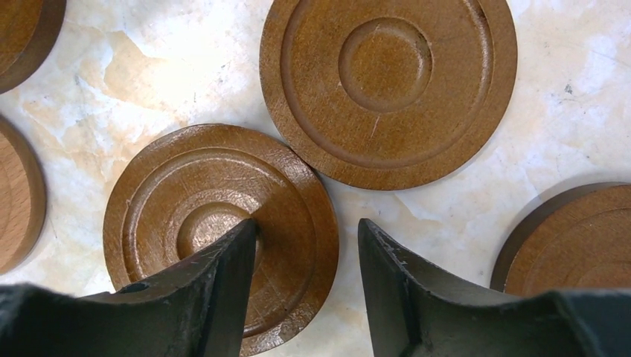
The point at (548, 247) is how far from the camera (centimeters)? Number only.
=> 14.3
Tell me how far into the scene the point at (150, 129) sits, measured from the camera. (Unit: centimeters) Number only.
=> 15.3
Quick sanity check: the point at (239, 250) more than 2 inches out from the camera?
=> Yes.
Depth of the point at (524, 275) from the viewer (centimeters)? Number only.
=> 14.3
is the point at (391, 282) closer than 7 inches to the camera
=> Yes.
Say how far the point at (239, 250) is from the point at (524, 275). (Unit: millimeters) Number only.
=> 126
